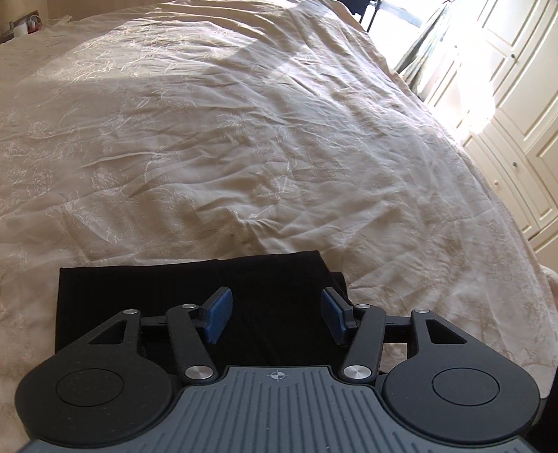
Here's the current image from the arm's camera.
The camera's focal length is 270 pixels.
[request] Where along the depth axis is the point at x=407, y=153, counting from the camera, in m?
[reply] 0.512 meters.
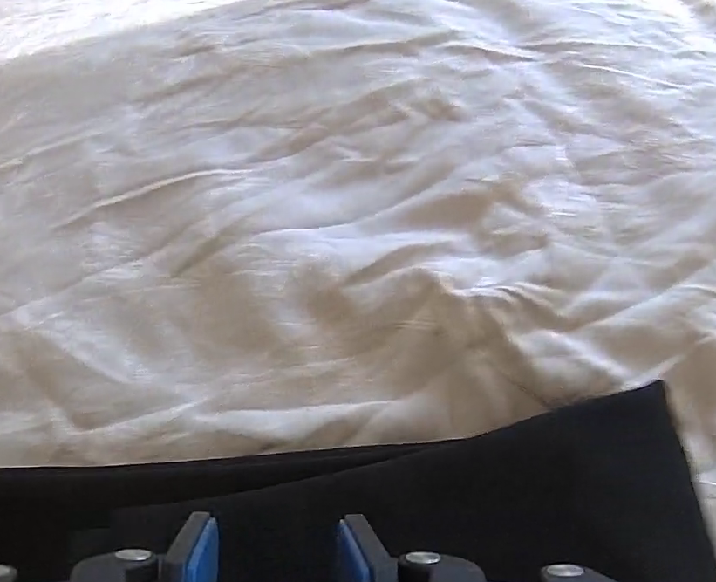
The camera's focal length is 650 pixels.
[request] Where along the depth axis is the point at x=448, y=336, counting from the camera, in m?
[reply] 0.289 meters.
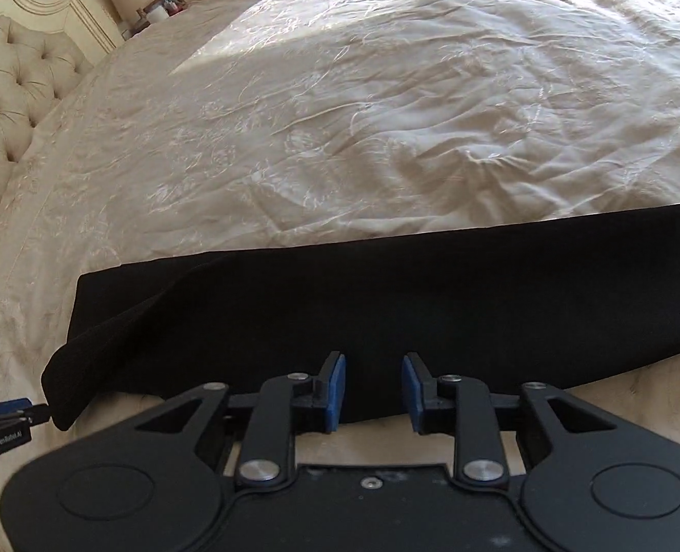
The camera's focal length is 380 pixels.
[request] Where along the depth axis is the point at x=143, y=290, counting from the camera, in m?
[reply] 0.385 meters.
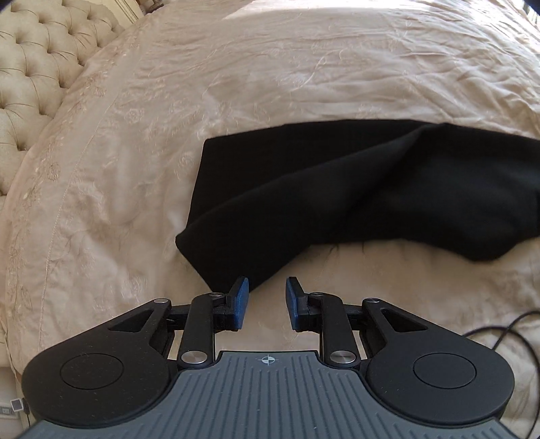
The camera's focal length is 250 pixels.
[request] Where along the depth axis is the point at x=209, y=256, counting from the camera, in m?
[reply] 0.249 meters.
